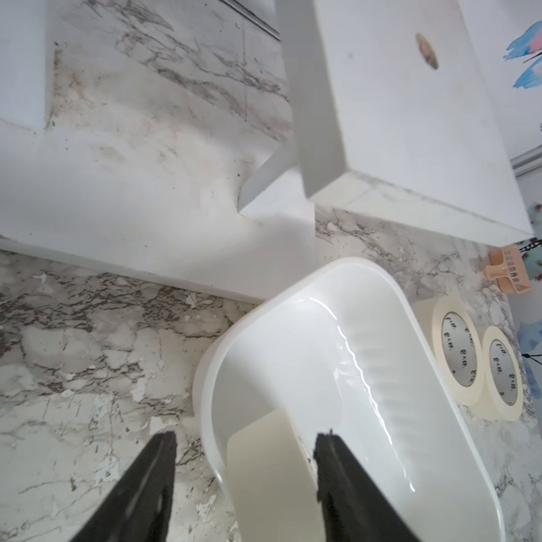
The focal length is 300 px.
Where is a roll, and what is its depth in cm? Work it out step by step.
Pixel: (441, 313)
Opposite edges: (434, 298), (479, 397)
Apparent span = √((479 - 434)² + (397 - 298)²) = 109 px
Actual span ≈ 12.4 cm
Depth = focal length × actual span / apparent span = 300 × 12.4 / 109 = 34.1 cm
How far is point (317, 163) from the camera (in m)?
0.09
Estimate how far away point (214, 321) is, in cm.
23.0
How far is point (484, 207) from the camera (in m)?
0.13
